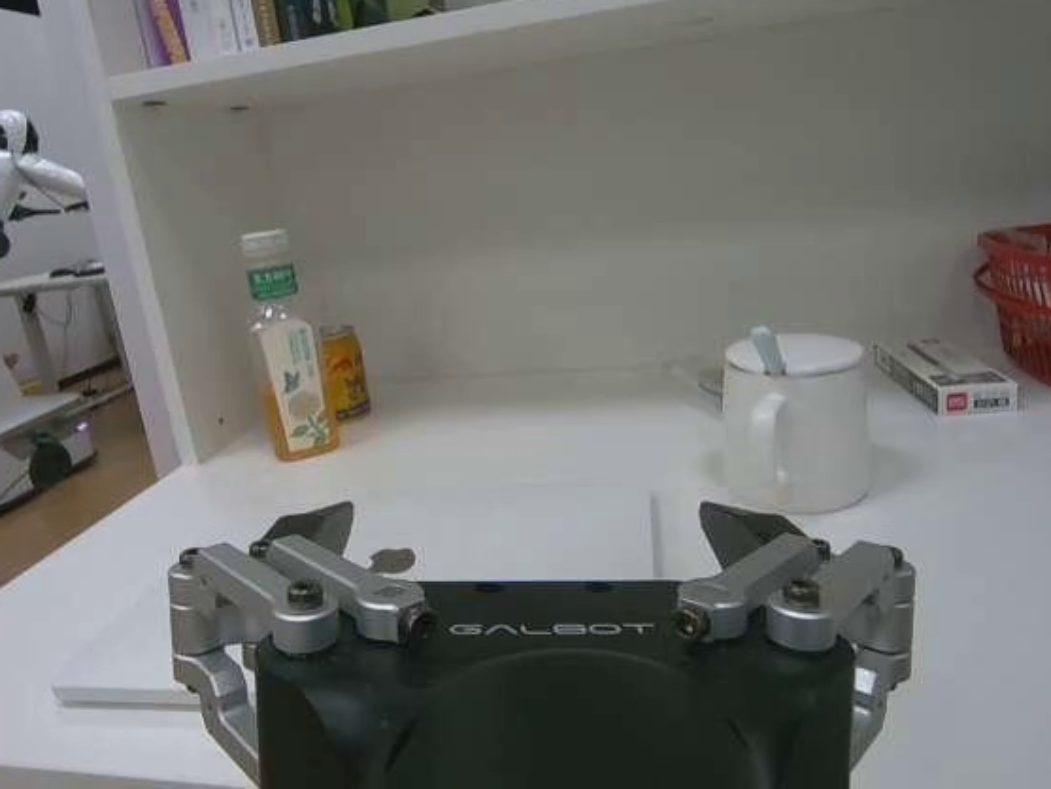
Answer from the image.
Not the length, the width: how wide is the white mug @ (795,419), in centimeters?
About 8.9 cm.
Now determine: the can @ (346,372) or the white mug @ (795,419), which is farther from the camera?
The can is deeper.
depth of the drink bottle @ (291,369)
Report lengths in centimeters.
Around 64.6 cm.
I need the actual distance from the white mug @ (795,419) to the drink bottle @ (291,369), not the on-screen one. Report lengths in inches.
That's roughly 16.1 in.
